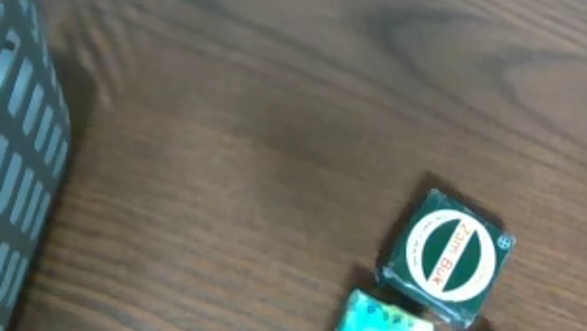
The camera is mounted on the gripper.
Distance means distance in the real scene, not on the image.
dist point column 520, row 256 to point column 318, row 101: 16.9 cm.
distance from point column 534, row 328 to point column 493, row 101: 15.7 cm.
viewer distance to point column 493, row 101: 43.8 cm.
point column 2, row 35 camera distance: 23.9 cm.
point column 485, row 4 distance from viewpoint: 46.3 cm.
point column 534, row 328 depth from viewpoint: 38.8 cm.
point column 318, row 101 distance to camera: 42.7 cm.
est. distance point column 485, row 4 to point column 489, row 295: 21.1 cm.
